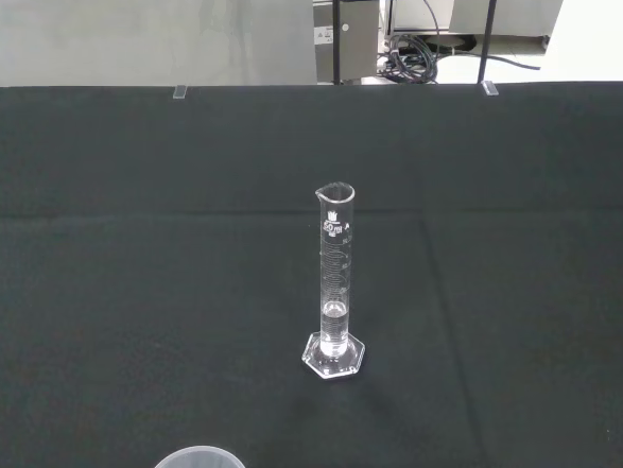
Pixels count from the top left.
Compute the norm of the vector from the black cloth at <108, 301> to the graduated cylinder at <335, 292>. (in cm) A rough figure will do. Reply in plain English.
About 27 cm.
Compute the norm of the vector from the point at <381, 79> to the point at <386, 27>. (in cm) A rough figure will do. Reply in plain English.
About 34 cm.
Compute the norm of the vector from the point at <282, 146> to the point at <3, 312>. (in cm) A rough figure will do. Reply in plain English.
About 42 cm.
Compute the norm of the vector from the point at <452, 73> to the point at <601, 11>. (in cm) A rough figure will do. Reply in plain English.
About 93 cm.
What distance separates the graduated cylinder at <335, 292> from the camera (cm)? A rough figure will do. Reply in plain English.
Roughly 56 cm.
